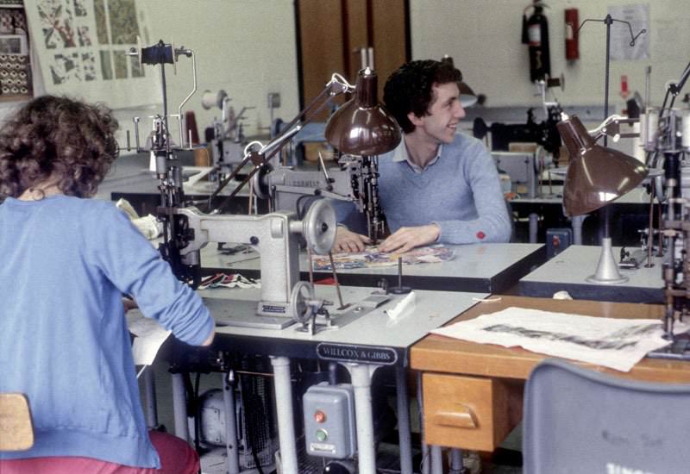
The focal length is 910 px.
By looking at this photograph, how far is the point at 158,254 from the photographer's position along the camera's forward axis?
5.62 ft

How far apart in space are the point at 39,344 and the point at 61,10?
299cm

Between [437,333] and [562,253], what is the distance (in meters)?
1.02

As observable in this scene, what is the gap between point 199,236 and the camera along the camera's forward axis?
2.14 metres

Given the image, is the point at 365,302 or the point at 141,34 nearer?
the point at 365,302

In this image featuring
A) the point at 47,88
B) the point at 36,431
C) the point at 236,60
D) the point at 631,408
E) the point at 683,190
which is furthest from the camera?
the point at 236,60

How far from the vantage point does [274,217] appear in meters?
2.03

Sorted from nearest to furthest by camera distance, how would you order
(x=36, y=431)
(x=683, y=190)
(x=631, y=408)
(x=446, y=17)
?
(x=631, y=408) → (x=36, y=431) → (x=683, y=190) → (x=446, y=17)

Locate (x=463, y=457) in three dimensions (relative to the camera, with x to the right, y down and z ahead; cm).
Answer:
(34, 63, 261)

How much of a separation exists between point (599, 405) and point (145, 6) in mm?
4143

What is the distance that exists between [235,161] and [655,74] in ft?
10.6

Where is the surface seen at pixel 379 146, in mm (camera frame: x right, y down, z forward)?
(88, -228, 2312)

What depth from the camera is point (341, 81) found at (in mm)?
2357

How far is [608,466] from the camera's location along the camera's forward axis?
126cm

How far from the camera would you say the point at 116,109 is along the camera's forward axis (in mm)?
4590

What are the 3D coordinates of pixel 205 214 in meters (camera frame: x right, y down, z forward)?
(-0.33, -0.05, 2.17)

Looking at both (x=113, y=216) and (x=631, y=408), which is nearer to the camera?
(x=631, y=408)

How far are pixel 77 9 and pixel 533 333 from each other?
328 cm

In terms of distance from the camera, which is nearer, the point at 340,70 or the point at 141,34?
the point at 141,34

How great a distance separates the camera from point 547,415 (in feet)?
4.25

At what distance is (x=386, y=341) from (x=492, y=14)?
17.5 feet

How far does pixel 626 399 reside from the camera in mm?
1208

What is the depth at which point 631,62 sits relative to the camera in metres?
6.34
